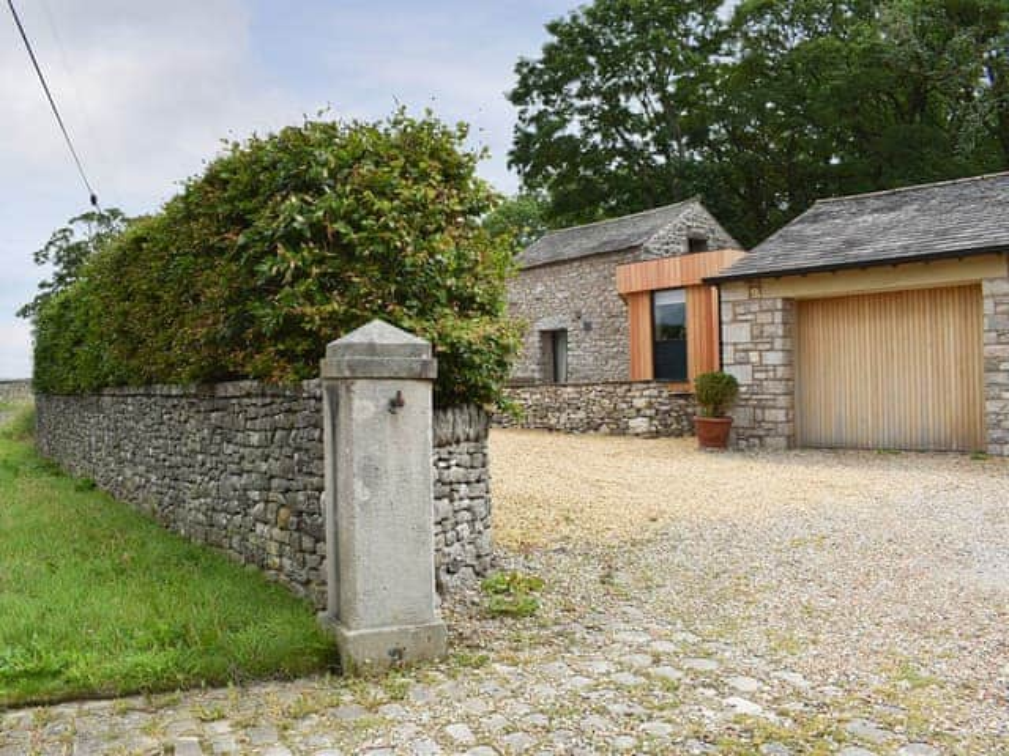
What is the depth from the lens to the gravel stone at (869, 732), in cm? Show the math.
Edges: (847, 724), (889, 738)
True size across the view ≈ 18.5 cm
Size in pixels = sqrt((889 - 847)^2 + (738 - 724)^2) = 44 px
Focal length ≈ 840 px
Depth = focal length * true size / size in pixels = 840 * 18.5 / 44 = 353.2 cm
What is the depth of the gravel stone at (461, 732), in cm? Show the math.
Edges: (446, 733), (473, 733)
True size across the view ≈ 11.5 cm
Size in pixels = 473 - 446 = 27 px
Depth = focal length * true size / size in pixels = 840 * 11.5 / 27 = 357.8 cm
